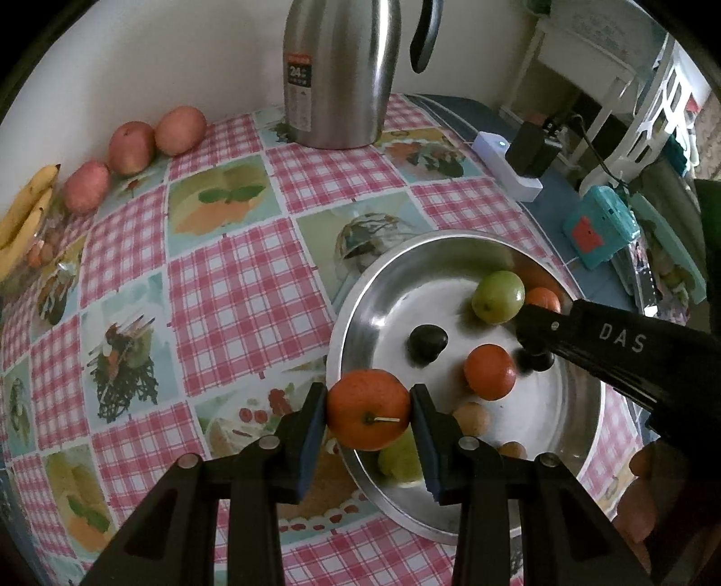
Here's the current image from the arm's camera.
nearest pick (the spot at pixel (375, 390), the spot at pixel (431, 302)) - The spot at pixel (375, 390).
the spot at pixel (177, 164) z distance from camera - 25.6 cm.
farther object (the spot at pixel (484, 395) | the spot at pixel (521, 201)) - The spot at pixel (521, 201).
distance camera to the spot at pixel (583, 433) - 16.7 cm.
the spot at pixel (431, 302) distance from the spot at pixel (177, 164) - 35.1 cm.
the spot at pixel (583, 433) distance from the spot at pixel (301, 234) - 30.4 cm.
